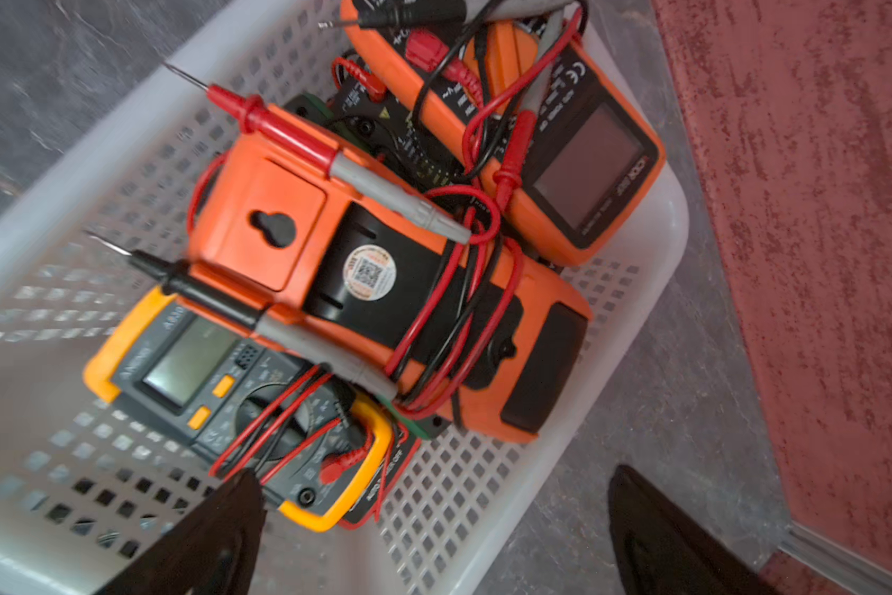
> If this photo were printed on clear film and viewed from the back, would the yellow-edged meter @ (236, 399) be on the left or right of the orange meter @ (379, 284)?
Right
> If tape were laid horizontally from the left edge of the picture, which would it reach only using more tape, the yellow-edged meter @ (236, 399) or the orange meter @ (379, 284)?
The orange meter
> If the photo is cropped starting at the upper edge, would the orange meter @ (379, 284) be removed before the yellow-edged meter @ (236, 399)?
Yes
